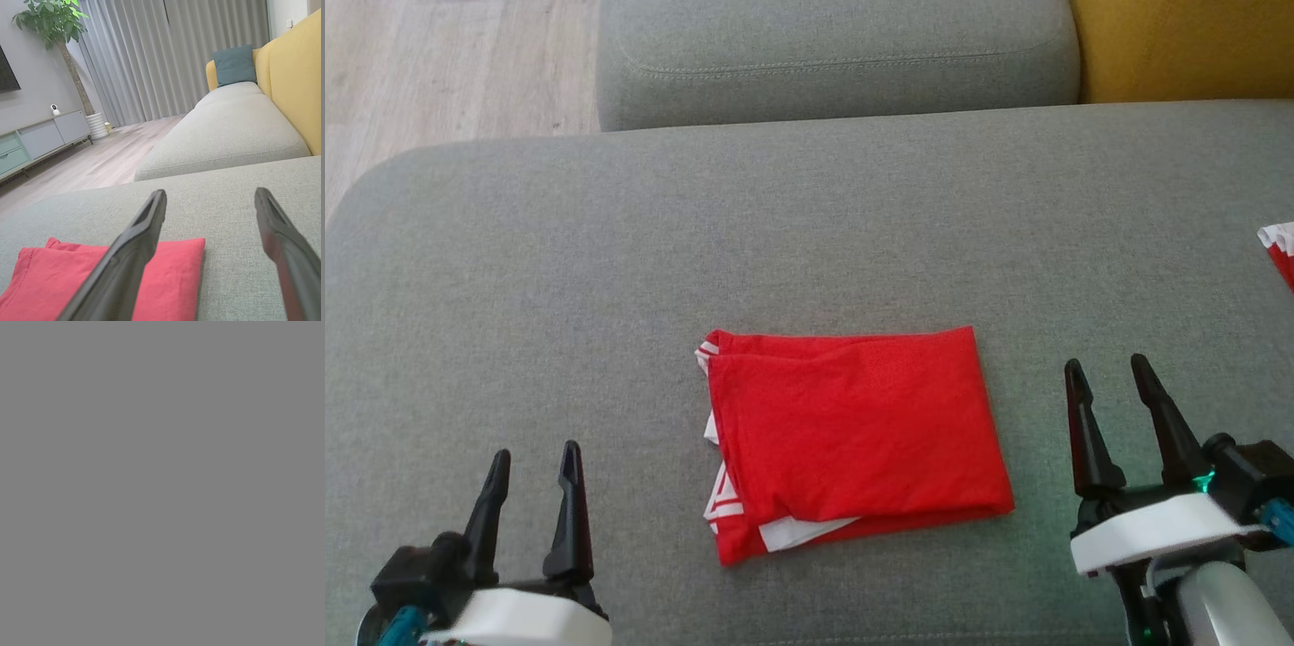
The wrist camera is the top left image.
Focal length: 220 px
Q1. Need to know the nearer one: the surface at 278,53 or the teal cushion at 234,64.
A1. The surface at 278,53

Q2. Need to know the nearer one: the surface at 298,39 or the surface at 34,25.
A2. The surface at 298,39

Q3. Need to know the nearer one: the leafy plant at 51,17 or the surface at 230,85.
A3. The surface at 230,85

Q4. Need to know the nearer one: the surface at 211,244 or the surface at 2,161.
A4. The surface at 211,244

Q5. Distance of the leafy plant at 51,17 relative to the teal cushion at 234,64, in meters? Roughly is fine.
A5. About 2.4 m

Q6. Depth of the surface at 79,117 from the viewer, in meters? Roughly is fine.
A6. About 3.3 m

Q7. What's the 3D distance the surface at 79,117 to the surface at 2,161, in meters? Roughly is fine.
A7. About 1.2 m

